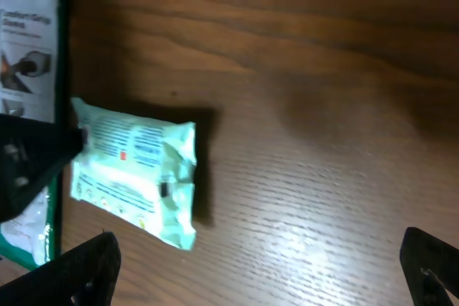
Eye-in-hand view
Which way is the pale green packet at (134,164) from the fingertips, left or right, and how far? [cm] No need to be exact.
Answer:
8 cm left
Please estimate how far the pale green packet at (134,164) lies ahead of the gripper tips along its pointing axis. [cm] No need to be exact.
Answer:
10 cm
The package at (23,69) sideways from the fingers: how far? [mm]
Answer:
193 mm left
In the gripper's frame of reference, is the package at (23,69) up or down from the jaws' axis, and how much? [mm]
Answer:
40 mm up
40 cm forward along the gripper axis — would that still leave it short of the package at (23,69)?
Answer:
No
